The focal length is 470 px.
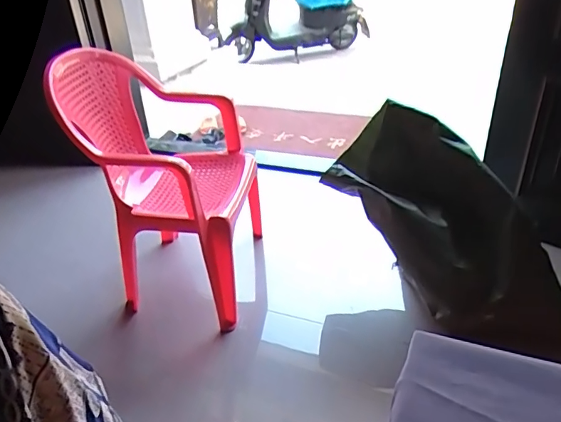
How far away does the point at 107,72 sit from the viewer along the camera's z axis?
1.326 meters

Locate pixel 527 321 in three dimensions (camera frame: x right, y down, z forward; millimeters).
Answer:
(623, 279, 1197)

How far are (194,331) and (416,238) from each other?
1.188 meters

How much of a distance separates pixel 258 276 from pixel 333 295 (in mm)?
325

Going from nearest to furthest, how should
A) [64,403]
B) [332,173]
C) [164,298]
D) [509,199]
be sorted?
[64,403]
[509,199]
[332,173]
[164,298]

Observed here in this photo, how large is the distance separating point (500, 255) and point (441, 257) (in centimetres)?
13.5

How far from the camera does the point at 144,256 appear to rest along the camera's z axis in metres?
1.949

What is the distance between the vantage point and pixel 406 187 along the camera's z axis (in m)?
1.206

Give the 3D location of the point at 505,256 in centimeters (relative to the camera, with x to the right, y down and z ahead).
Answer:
(54.1, 10.9, 114.3)

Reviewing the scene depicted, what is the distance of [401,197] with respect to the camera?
4.058 ft

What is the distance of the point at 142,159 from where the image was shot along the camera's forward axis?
3.445ft

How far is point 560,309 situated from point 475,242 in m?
0.269

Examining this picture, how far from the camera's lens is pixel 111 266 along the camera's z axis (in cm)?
216.7

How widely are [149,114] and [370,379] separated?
1.791 meters

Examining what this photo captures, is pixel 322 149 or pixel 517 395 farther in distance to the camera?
pixel 322 149

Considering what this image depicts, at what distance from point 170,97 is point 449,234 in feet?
2.879

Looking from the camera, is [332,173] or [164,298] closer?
[332,173]

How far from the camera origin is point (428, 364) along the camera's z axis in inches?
19.67

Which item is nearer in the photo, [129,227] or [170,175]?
[129,227]

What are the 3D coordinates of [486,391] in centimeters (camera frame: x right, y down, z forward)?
(20.6, 18.0, 47.4)

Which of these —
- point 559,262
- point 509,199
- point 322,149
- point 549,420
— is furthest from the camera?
point 322,149

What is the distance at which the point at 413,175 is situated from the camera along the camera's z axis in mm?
1170

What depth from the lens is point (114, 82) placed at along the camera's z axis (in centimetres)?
132.5
